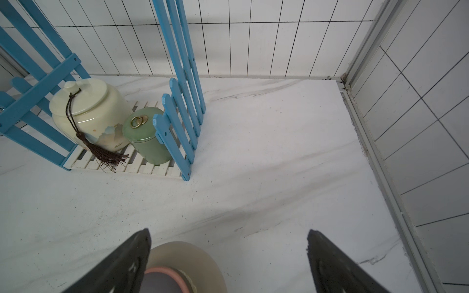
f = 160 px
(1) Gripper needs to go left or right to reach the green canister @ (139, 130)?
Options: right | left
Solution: left
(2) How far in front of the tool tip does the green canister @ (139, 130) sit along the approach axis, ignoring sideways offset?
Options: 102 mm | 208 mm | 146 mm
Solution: 208 mm
